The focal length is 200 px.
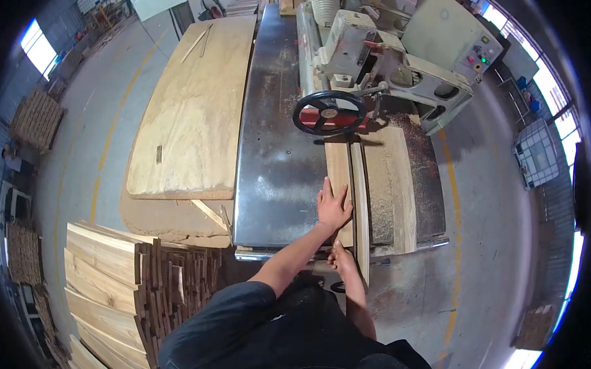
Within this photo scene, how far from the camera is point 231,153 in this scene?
0.718 meters

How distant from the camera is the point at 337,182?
686 millimetres

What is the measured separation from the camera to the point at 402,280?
54.20 inches

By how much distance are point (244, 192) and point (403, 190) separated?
1.996 feet

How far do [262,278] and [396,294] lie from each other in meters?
1.595

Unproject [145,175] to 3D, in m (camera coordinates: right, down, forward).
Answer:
(-0.632, -0.040, 0.652)

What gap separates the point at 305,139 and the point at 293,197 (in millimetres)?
226

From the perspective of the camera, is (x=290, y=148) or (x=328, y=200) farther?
(x=290, y=148)

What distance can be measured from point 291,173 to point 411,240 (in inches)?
20.85

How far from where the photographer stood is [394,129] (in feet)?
2.526

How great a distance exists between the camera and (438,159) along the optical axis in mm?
1695

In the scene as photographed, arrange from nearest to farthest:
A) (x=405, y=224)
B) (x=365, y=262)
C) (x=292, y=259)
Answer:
(x=292, y=259)
(x=365, y=262)
(x=405, y=224)

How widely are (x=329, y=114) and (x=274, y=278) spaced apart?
18.51 inches

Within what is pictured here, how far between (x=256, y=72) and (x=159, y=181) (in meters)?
0.657

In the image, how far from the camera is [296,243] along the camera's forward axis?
0.457 meters

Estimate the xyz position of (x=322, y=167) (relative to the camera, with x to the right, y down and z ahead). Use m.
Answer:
(0.096, -0.061, 0.702)

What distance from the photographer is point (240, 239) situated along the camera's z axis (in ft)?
2.097

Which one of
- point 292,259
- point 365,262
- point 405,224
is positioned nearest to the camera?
point 292,259

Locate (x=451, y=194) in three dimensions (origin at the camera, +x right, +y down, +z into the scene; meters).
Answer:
(1.681, 0.102, 1.619)

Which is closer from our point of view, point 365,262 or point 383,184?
point 365,262

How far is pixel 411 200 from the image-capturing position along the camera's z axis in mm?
685

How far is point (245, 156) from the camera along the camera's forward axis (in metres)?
0.709
